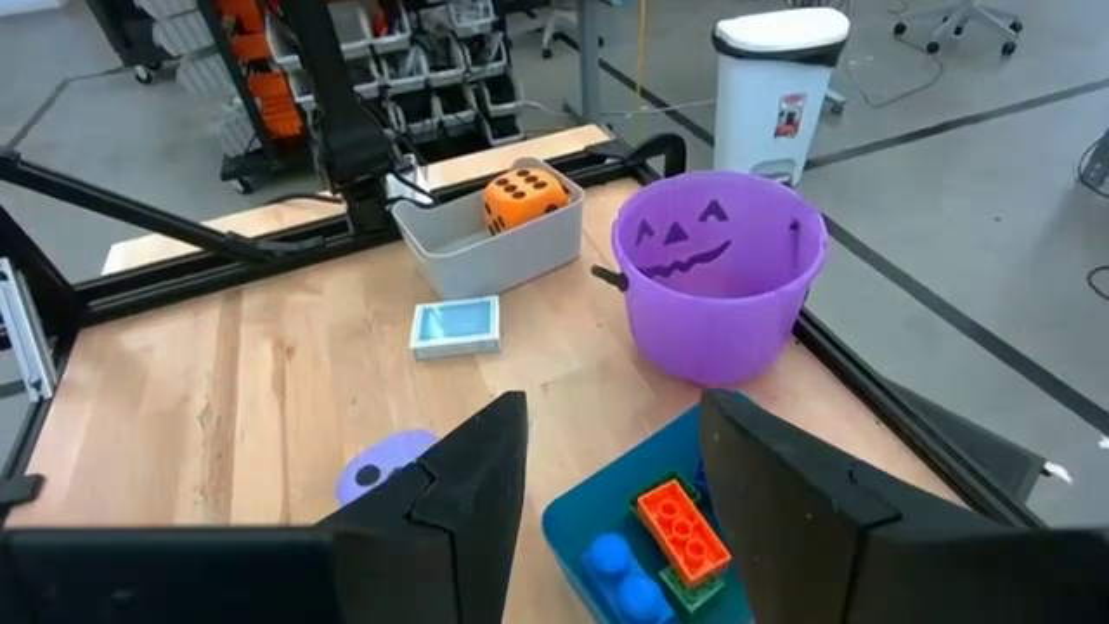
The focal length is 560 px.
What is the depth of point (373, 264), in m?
0.698
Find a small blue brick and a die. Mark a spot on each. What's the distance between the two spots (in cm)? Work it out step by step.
Small blue brick: at (629, 590), depth ≈ 33.6 cm
Die: at (525, 193), depth ≈ 63.2 cm
Offset across the image ≈ 31.5 cm
Depth offset = 63.2 − 33.6 = 29.6 cm
Distance = √(offset across the image² + depth offset²) = √(31.5² + 29.6²) = 43.2 cm
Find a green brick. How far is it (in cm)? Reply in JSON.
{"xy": [695, 597], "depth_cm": 36.8}
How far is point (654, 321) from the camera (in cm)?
46.2
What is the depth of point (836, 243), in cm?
201.6
